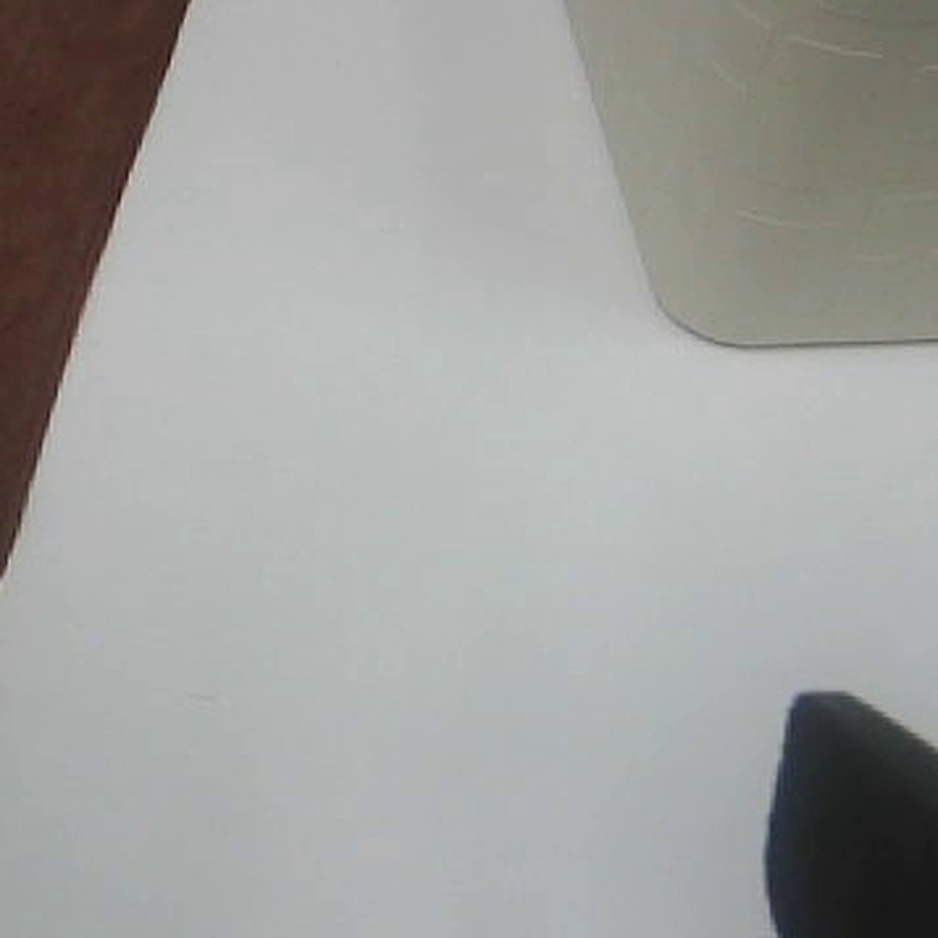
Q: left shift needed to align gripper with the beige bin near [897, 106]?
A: No
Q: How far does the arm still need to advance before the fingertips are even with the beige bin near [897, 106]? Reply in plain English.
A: Along the tool axis, the beige bin near [897, 106] sits beyond the tool tip by 0.282 m.
